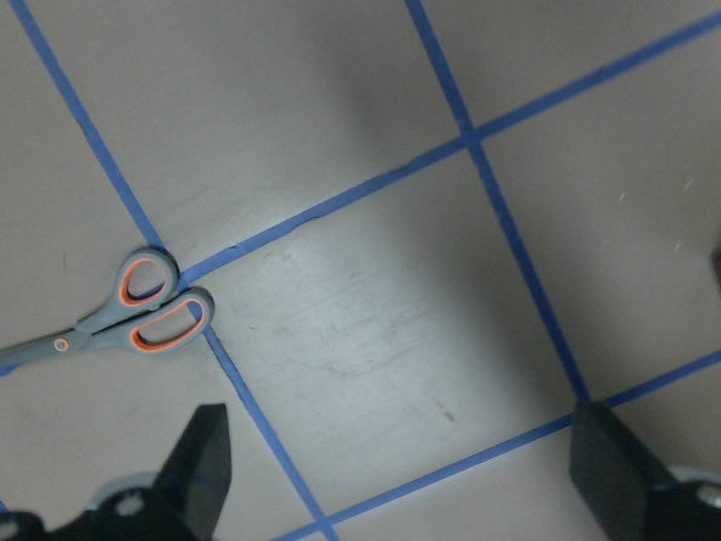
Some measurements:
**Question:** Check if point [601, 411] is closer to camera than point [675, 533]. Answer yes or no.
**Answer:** no

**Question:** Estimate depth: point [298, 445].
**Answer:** approx. 46.6 cm

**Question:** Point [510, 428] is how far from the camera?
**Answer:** approx. 46.0 cm

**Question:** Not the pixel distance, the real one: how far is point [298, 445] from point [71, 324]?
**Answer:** approx. 20.4 cm

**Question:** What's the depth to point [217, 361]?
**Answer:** approx. 44.9 cm

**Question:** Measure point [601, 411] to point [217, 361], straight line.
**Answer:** approx. 36.5 cm

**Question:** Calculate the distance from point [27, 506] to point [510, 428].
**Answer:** approx. 41.2 cm

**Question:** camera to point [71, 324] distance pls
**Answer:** approx. 44.5 cm

